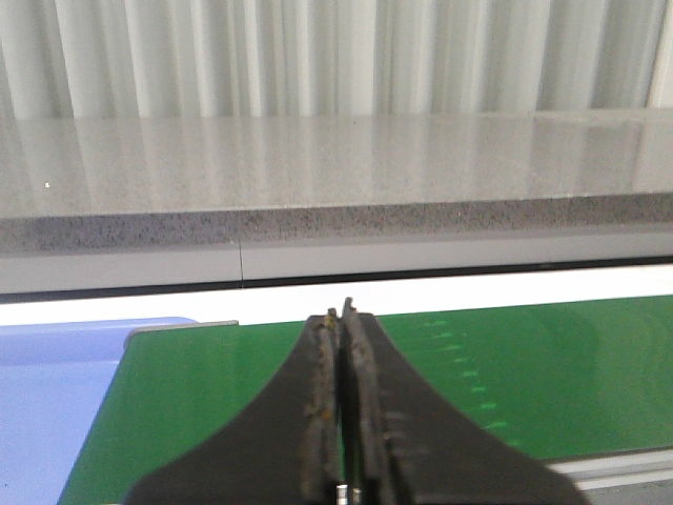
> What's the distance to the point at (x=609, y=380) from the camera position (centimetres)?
Somewhere near 32 centimetres.
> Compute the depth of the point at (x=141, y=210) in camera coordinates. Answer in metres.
Looks like 0.54 metres.
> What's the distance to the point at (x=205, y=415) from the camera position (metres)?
0.29 metres, roughly.
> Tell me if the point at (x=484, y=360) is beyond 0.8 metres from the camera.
No.
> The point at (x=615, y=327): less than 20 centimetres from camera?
No.
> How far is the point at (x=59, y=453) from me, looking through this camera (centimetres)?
About 35 centimetres.
